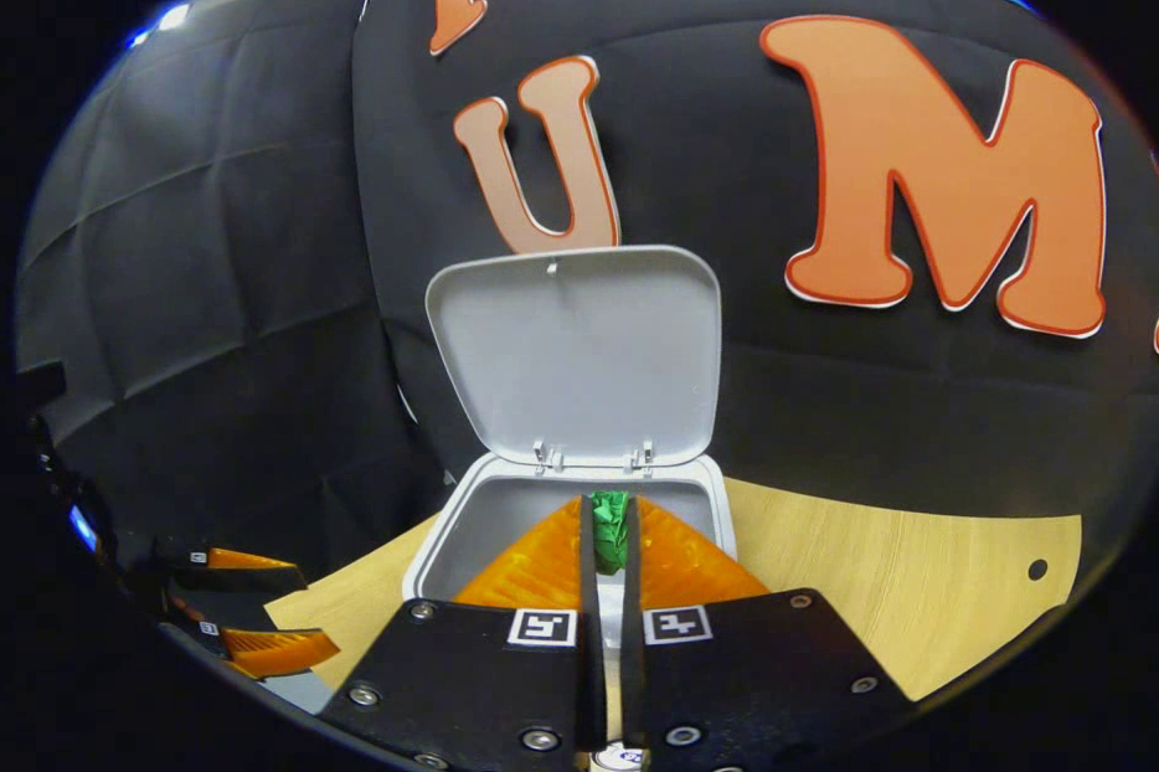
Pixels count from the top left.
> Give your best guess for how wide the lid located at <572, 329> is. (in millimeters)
175 mm
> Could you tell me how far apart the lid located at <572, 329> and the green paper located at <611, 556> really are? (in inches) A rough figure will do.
6 in
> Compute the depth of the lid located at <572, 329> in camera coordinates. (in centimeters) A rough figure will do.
23 cm
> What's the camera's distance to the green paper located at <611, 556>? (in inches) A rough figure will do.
4 in
